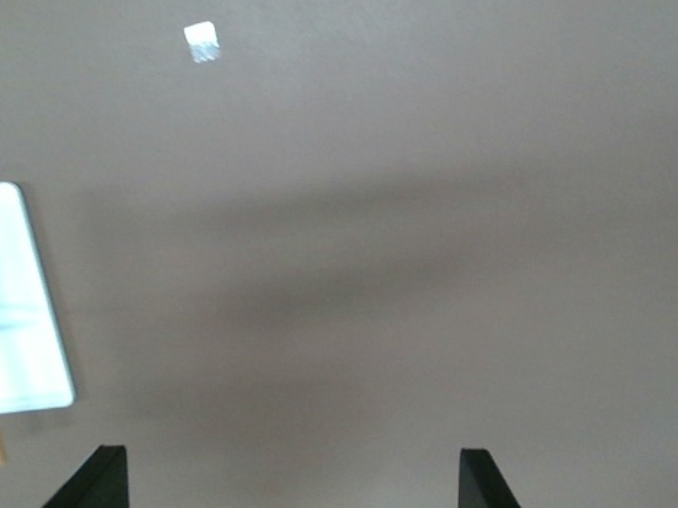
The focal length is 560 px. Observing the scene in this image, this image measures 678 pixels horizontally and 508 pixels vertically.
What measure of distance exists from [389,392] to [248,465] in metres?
0.179

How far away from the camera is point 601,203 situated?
554mm

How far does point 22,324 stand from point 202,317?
184 mm

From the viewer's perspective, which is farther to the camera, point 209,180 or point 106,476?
point 209,180

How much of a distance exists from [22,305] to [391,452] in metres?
0.420

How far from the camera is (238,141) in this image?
52.5 centimetres

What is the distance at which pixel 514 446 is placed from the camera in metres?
0.632

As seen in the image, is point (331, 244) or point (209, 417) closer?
point (331, 244)

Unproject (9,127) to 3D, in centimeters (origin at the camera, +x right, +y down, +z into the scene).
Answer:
(-30.7, -11.8, 51.4)

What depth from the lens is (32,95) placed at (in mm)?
506

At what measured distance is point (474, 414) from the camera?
0.618 meters

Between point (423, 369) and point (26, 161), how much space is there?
0.445 meters

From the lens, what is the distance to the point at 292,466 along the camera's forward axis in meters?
0.631

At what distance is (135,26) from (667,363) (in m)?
0.633

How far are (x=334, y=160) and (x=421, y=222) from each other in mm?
105

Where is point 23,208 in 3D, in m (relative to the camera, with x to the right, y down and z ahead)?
(-0.304, -0.044, 0.534)

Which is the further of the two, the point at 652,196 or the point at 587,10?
the point at 652,196

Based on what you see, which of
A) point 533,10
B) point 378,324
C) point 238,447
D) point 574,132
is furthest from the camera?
point 238,447

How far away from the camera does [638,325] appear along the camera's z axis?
1.948 ft

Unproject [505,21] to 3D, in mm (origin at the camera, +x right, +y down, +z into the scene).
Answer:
(150, -209, 502)

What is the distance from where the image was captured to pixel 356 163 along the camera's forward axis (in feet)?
1.754

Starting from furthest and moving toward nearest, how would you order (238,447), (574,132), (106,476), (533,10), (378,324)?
(238,447)
(378,324)
(574,132)
(533,10)
(106,476)

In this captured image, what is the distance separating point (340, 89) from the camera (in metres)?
0.514
